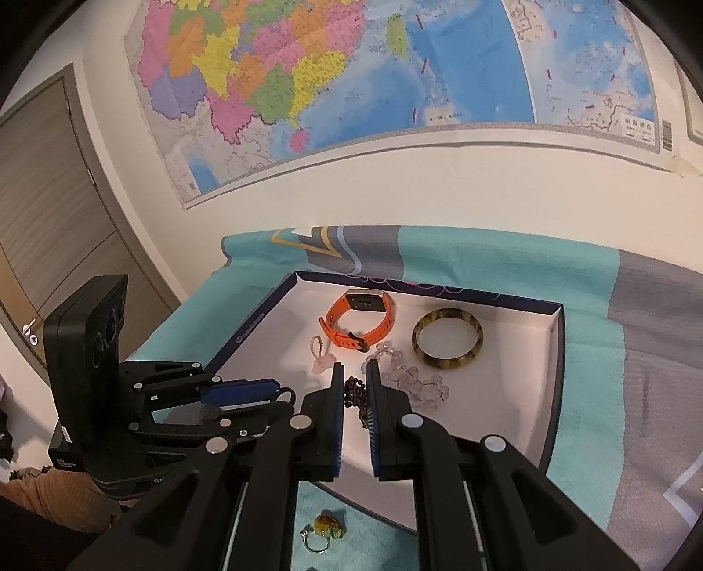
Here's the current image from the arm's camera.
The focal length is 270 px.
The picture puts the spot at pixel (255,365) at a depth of 0.27 m.
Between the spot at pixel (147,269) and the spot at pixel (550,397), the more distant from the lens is the spot at pixel (147,269).
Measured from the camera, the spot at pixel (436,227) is 0.28 m away.
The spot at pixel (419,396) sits 0.19 m from the camera.
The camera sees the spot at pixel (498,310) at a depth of 0.21 m.
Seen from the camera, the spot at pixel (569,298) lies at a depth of 0.21 m.
